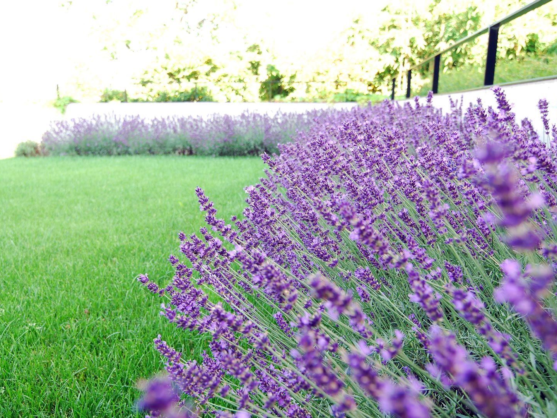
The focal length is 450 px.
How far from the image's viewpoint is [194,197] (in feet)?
18.2

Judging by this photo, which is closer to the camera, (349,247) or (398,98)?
(349,247)

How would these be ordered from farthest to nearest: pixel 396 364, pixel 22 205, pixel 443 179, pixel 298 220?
pixel 22 205, pixel 298 220, pixel 443 179, pixel 396 364

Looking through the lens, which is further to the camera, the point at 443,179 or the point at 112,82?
the point at 112,82

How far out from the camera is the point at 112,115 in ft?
48.9

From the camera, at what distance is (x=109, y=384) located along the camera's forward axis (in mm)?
1806

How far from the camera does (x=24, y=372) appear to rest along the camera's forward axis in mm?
1886

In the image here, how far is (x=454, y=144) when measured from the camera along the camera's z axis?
6.77ft

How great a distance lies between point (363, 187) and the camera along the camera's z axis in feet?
5.76

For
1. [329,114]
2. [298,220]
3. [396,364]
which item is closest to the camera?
[396,364]

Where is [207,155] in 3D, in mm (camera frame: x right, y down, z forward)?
(-1673, -1271, 10671)

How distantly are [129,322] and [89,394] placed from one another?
0.64 metres

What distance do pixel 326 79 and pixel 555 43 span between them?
41.0ft

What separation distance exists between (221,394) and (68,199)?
16.7 ft

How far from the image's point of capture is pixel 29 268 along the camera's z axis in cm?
315

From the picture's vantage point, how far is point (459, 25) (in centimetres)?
1771

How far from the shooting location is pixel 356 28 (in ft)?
61.2

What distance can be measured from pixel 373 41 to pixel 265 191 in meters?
17.7

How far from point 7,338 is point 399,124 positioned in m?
3.21

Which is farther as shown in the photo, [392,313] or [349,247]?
[349,247]

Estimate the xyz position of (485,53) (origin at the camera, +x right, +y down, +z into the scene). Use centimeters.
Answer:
(291, -219, 641)

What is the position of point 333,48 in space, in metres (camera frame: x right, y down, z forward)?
(2.09, -6.11, 17.27)

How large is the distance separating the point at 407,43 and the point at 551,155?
17.0 m
